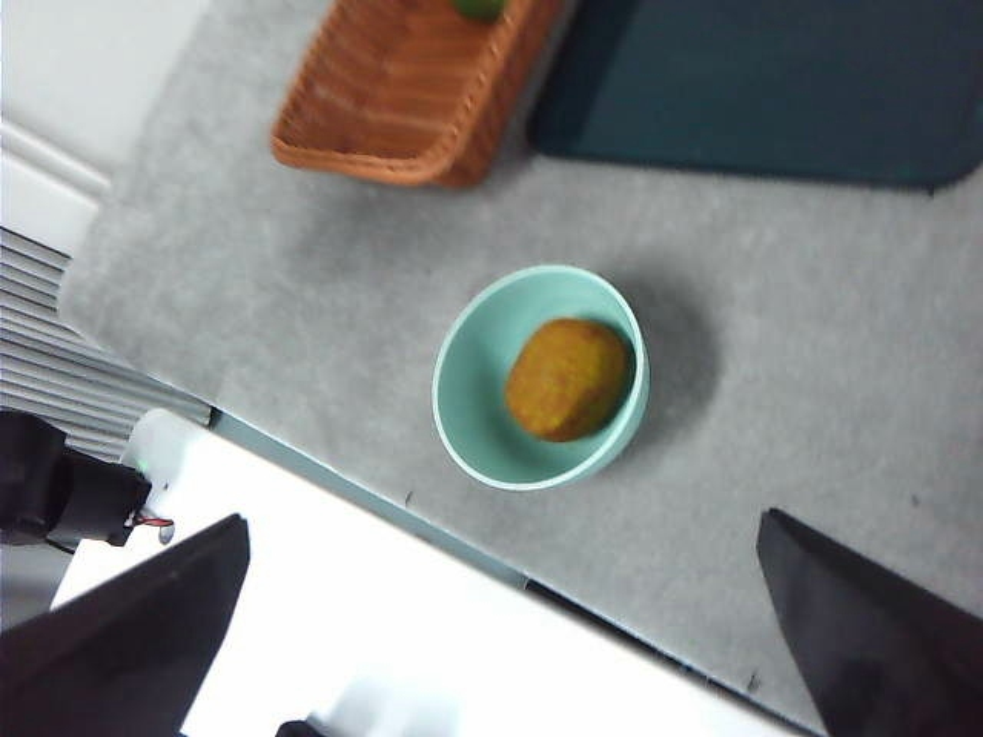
Input: lateral offset of the mint-green bowl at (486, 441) from the gripper fingers? In millimeters, please.
Output: 10 millimeters left
Input: What side-to-side motion aligns the claw with the brownish-orange fruit? In millimeters, please.
Output: 33 millimeters right
Input: If the hand keeps moving straight where it points, how far until the fingertips are level with the brownish-orange fruit? In millimeters, please.
Output: 223 millimeters
Input: Would moving the gripper 390 millimeters in its pointing direction leave it still before the mint-green bowl? Return a boolean.
Output: False
